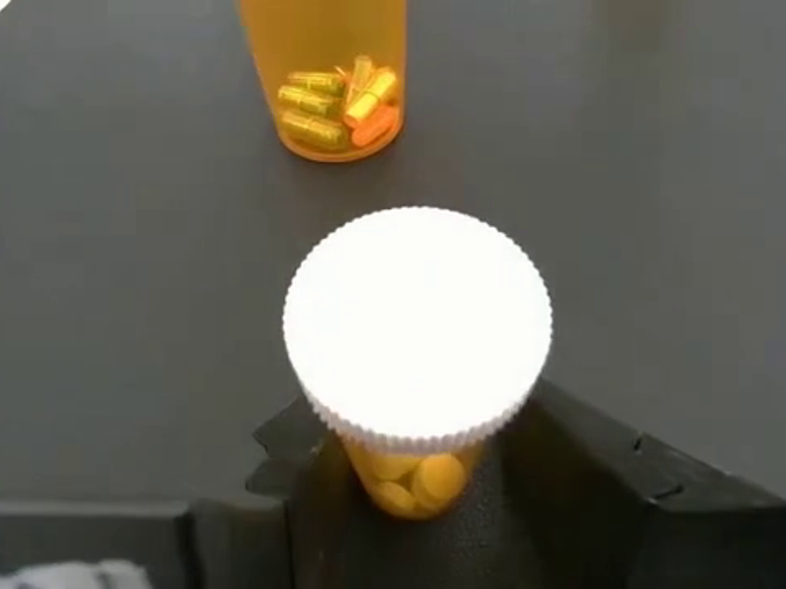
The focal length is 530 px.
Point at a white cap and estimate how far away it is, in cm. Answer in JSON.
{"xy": [418, 328], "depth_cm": 5.5}
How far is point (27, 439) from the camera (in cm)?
11.2
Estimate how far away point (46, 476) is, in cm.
10.8
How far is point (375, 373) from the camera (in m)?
0.053
